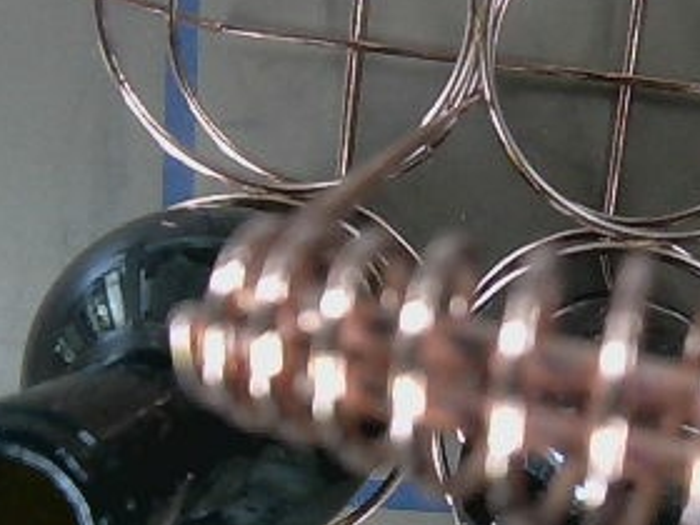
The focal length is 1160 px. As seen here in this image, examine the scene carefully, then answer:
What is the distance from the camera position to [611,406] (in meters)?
0.065

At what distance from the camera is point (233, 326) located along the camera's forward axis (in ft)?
0.230

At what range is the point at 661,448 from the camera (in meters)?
0.065

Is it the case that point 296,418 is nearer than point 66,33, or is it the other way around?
point 296,418

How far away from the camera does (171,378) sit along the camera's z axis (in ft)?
0.583

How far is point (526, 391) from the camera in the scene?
0.217ft

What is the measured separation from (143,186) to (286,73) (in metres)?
0.060

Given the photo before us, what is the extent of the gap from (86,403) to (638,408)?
0.325ft

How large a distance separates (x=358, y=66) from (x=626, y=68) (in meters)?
0.085

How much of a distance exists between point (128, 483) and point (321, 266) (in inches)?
2.99

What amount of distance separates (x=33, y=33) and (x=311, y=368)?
0.351 m

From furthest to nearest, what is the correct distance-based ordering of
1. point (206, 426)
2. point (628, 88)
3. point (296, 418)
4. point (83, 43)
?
point (83, 43)
point (628, 88)
point (206, 426)
point (296, 418)

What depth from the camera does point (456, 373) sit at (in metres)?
0.067

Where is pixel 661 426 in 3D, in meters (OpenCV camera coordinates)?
(0.018, 0.009, 0.065)

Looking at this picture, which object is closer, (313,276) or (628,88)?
(313,276)

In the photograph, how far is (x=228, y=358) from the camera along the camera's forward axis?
2.74 inches

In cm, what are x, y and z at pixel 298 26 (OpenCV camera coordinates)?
(-1.6, -7.5, 38.5)

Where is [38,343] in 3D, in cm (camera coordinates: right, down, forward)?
(-6.0, 1.6, 23.7)

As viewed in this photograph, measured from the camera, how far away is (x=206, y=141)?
15.45 inches

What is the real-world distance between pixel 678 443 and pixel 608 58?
0.321 m

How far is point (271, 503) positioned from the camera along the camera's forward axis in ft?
0.719

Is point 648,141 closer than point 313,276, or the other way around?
point 313,276

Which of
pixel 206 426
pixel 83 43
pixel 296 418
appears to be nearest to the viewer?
pixel 296 418
